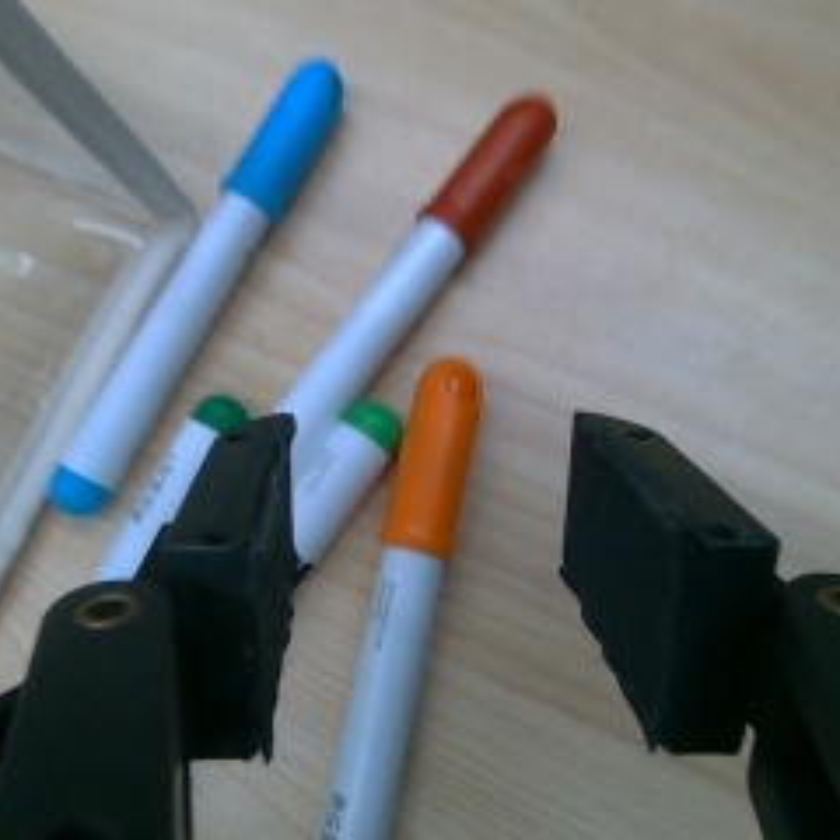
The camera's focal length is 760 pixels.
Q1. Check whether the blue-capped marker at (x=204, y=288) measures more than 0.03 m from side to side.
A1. No

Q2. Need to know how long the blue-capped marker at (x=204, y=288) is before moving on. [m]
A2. 0.133 m

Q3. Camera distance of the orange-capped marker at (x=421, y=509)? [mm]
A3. 174 mm

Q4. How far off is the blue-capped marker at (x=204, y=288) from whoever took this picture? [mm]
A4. 192 mm

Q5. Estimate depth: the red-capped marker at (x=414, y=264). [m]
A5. 0.190 m

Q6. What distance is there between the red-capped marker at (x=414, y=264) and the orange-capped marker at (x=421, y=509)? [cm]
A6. 6.1 cm

